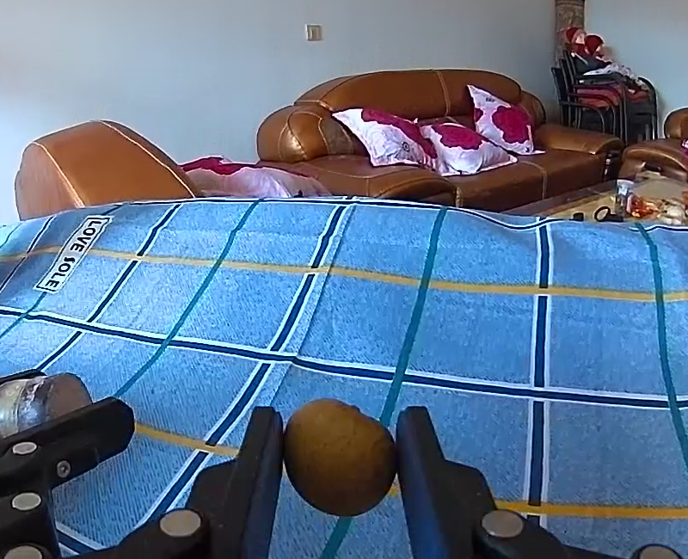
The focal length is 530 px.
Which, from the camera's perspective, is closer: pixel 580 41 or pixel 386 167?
pixel 386 167

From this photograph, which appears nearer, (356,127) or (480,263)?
(480,263)

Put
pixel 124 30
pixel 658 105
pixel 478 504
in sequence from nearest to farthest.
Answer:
pixel 478 504 < pixel 124 30 < pixel 658 105

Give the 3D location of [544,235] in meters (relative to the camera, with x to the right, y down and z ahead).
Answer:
(0.142, -0.031, 0.354)

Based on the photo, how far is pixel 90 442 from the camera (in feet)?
0.453

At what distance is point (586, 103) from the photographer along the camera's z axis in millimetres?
3420

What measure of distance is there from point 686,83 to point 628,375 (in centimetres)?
413.0

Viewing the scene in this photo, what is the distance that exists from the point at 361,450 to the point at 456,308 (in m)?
0.228

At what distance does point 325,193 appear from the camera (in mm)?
1807

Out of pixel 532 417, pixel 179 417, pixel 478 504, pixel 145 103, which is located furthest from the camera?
pixel 145 103

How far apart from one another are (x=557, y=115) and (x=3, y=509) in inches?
171.20

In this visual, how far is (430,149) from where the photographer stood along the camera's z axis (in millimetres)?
2381

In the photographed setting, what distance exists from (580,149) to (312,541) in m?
3.293

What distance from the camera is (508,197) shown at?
240.9cm

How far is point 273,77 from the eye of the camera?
8.530 ft

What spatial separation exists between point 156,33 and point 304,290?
2302 mm

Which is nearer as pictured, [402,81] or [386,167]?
[386,167]

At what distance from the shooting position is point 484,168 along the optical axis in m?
2.473

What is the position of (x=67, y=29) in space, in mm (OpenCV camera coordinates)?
(-1212, -1107, 1907)

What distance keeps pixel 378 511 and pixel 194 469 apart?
0.090 metres

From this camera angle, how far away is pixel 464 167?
2416 millimetres

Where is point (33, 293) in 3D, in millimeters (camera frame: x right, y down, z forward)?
(-272, 12, 406)

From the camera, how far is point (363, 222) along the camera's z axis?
0.396m
